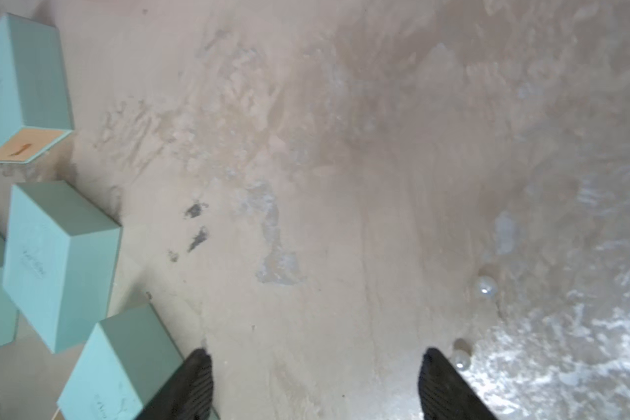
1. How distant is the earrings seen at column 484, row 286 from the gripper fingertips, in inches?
3.2 in away.
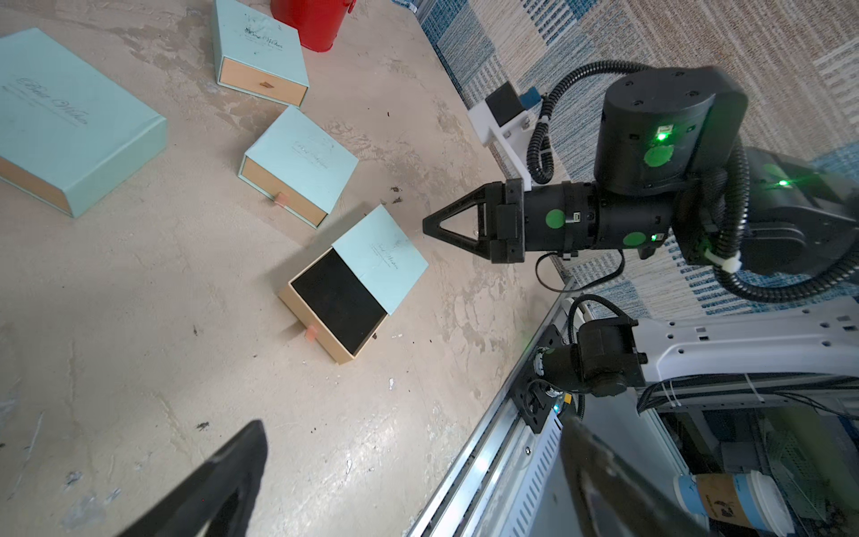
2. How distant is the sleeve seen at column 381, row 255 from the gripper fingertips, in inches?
9.4 in away.
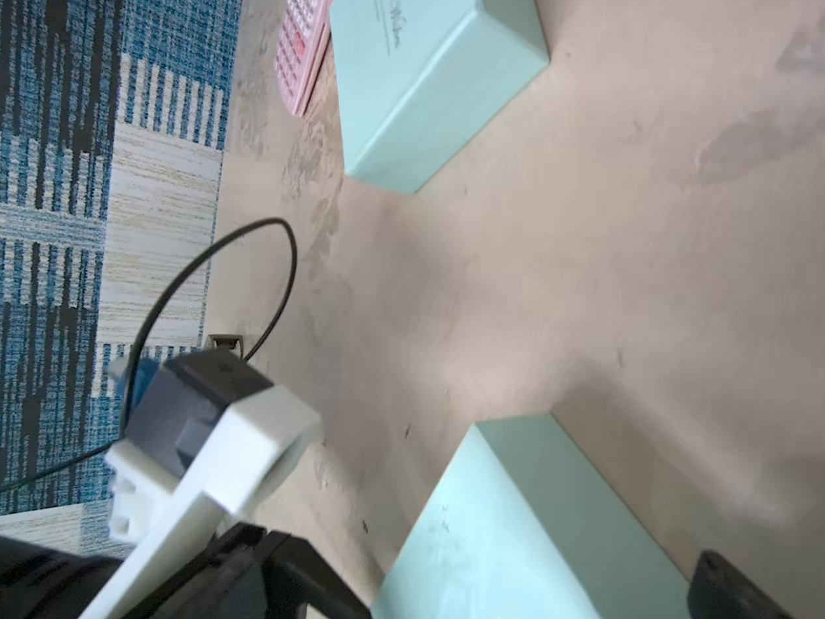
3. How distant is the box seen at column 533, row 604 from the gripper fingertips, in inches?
1.0 in away.
